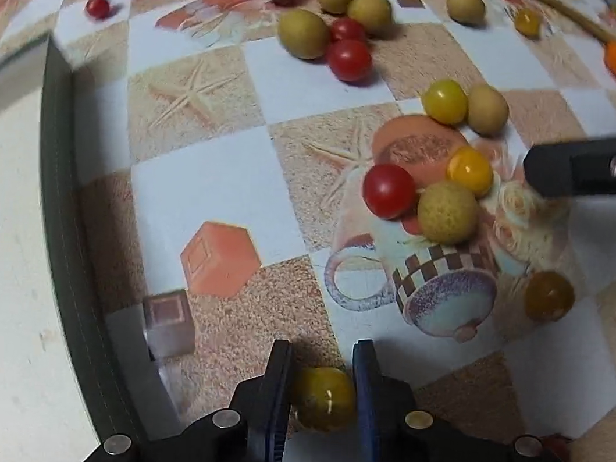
**Question:** Is the red tomato near x=390, y=193 narrow enough to fit between fingers with a 40 millimeters opening?
**Answer:** yes

**Question:** For the red tomato near x=390, y=193 to reach the location of the yellow tomato near x=470, y=169, what distances along the camera's left/right, up/down and forward/back are needed?
**Answer:** right 37 millimeters / up 13 millimeters / forward 6 millimeters

